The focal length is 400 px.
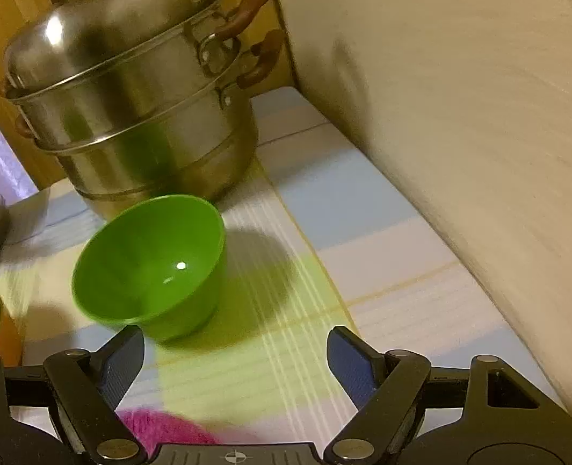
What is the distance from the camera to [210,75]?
1.251 feet

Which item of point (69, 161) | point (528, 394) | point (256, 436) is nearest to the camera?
point (528, 394)

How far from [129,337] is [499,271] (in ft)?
0.98

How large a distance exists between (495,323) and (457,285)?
2.00 inches

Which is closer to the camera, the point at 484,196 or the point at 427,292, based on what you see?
the point at 484,196

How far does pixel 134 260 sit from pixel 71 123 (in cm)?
15.8

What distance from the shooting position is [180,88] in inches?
14.51

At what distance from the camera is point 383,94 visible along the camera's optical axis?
1.307ft

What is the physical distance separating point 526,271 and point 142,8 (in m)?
0.40

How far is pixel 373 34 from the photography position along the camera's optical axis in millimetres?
359

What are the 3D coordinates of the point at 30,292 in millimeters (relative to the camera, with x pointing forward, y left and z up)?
(442, 328, -79)

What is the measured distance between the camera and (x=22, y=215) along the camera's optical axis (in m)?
0.59

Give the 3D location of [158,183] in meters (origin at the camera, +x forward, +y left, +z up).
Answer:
(0.413, 0.135, 0.053)

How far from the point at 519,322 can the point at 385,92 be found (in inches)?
10.06

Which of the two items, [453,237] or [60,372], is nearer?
[60,372]

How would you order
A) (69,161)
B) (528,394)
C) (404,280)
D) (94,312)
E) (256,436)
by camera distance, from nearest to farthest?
1. (528,394)
2. (256,436)
3. (94,312)
4. (404,280)
5. (69,161)

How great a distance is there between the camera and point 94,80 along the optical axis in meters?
0.33

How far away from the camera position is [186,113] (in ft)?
1.26

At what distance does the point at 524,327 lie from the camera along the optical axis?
0.28m

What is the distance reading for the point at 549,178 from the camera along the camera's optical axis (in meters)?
0.21

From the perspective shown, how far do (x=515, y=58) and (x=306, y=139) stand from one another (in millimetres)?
361

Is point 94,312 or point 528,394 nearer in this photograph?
point 528,394

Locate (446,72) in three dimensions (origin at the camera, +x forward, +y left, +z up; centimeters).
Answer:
(27.6, -12.7, 12.1)
